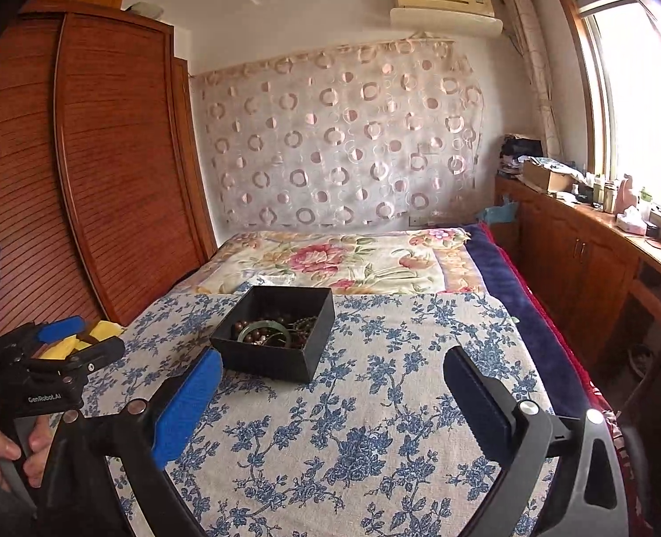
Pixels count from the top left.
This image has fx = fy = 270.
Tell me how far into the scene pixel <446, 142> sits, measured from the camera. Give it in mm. It's roughly 1795 mm from the lens.
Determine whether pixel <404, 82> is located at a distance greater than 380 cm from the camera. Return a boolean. False
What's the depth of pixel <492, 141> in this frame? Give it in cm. Estimated at 172.4 cm.
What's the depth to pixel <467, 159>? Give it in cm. 181.6 cm, roughly.
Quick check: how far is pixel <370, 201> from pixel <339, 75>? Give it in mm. Around 1061 mm.
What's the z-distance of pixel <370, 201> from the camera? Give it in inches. 84.0 in.
